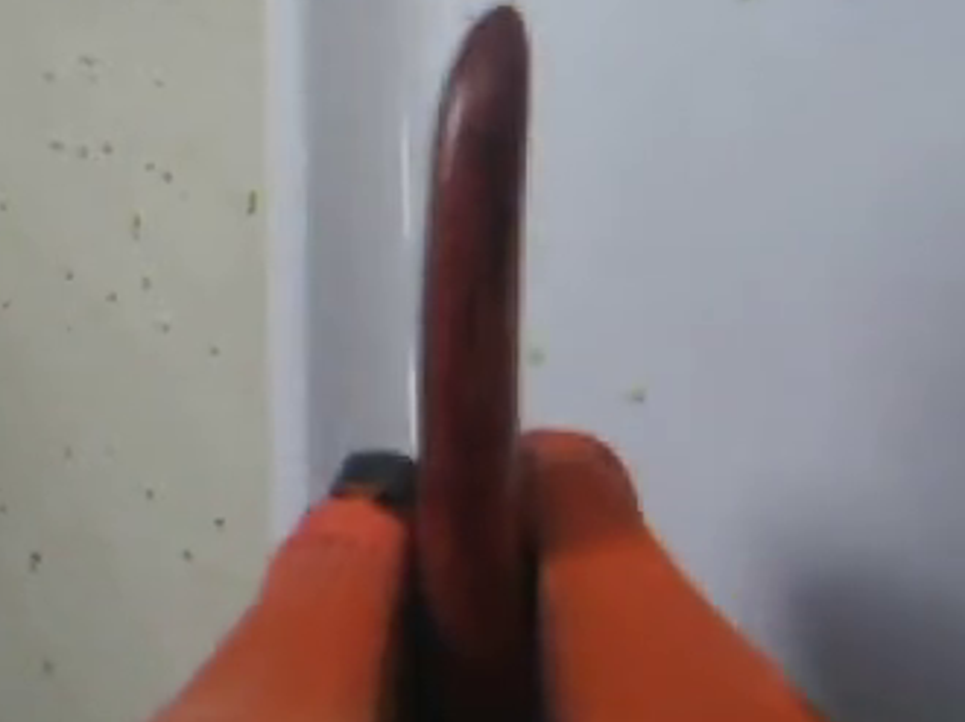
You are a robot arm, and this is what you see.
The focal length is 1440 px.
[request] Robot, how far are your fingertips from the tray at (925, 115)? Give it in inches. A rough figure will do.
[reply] About 3 inches.
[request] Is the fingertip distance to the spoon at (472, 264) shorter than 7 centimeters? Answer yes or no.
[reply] yes
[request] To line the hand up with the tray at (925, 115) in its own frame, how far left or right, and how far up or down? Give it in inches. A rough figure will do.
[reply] 2 inches to the right; 1 inch up.
